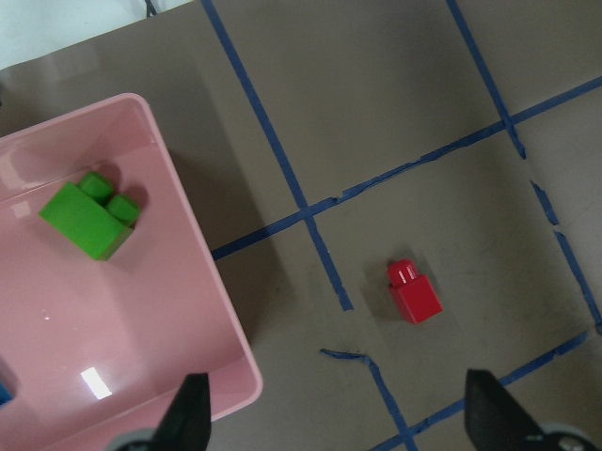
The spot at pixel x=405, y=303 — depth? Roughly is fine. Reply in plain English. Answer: The depth of the spot at pixel x=405, y=303 is 41 cm.
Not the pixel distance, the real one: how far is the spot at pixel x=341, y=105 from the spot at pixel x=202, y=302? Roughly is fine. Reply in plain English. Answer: From the spot at pixel x=341, y=105 to the spot at pixel x=202, y=302 it is 24 cm.
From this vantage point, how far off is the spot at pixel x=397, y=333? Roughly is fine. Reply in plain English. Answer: In this image, the depth of the spot at pixel x=397, y=333 is roughly 43 cm.
